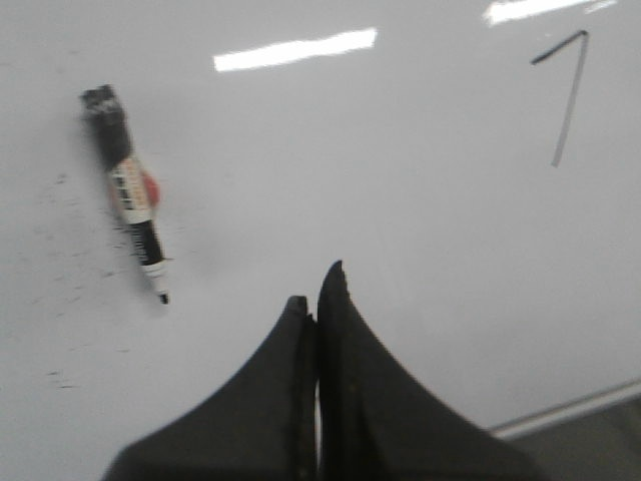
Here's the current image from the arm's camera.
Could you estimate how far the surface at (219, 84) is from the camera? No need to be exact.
About 32cm
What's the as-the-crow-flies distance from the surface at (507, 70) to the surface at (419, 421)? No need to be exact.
About 35cm
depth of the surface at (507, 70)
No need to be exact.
About 37cm
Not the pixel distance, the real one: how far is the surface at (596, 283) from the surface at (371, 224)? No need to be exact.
About 22cm
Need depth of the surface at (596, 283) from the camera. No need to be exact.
About 43cm
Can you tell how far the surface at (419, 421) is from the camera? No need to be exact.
About 7cm
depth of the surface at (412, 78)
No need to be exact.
About 35cm
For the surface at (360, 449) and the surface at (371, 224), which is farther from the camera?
The surface at (371, 224)
